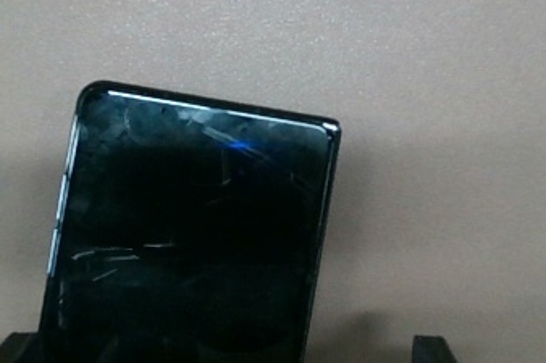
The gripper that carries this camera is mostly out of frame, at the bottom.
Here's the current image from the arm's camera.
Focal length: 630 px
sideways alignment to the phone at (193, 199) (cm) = 1 left
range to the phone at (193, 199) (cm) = 16
